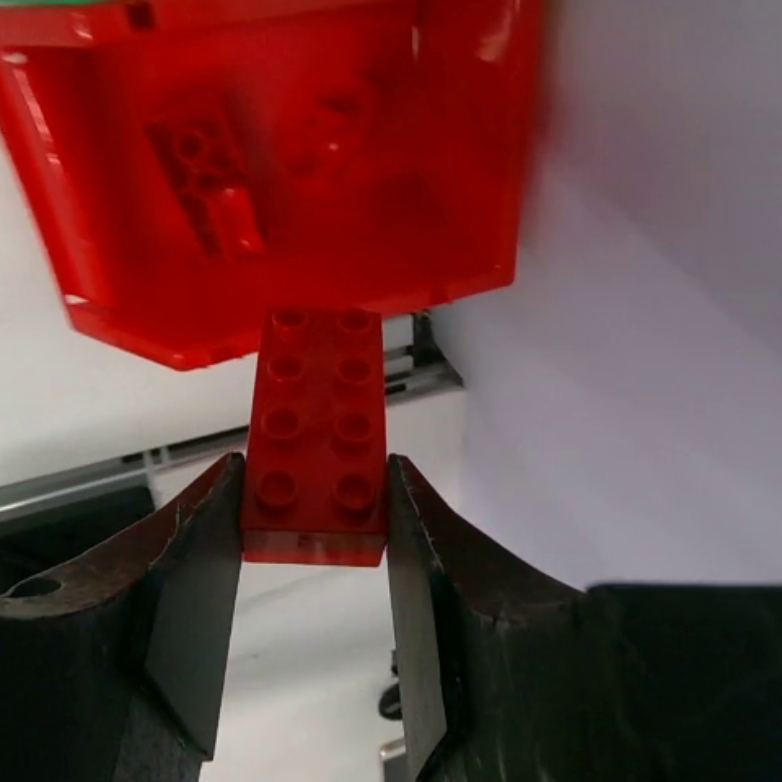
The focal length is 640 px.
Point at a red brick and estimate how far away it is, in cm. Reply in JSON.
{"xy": [316, 416], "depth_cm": 14.4}
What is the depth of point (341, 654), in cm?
53.0
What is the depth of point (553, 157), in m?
0.236
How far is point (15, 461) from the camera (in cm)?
32.9
